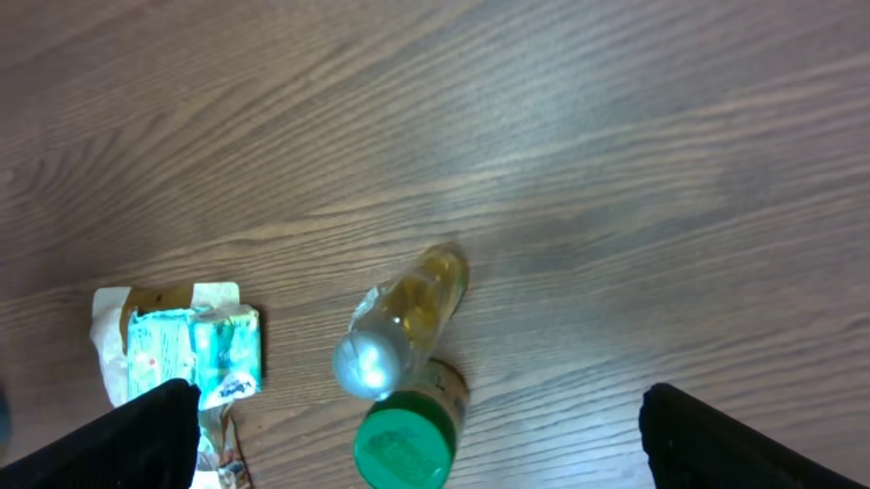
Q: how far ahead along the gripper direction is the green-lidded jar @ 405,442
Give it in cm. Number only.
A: 12.8
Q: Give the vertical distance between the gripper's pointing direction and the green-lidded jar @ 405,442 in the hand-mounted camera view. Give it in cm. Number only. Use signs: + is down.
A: +15.9
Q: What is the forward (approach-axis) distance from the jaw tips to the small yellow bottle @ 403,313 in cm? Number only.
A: 10.9
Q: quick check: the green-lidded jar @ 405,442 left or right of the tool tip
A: left
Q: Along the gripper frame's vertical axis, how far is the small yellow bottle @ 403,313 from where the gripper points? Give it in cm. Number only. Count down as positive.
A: +4.9
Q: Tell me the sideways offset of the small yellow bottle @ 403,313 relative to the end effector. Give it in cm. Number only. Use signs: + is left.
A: +1.4
